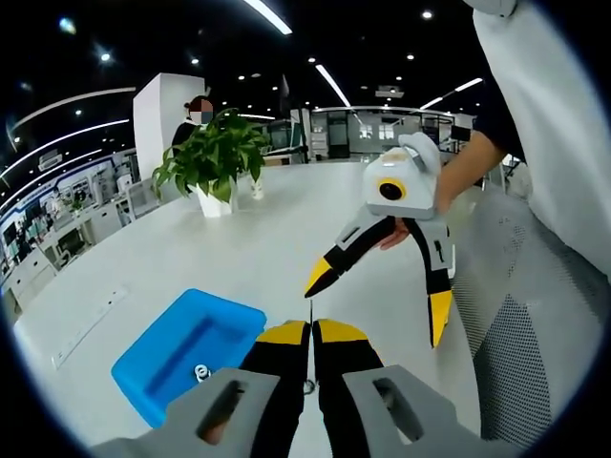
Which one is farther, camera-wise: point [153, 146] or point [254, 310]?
My answer is point [153, 146].
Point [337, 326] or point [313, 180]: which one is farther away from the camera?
Point [313, 180], by depth.
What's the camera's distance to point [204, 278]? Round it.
13 inches, roughly.
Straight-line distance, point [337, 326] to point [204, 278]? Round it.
That's roughly 12 inches.
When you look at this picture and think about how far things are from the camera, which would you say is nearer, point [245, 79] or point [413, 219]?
Point [413, 219] is closest.
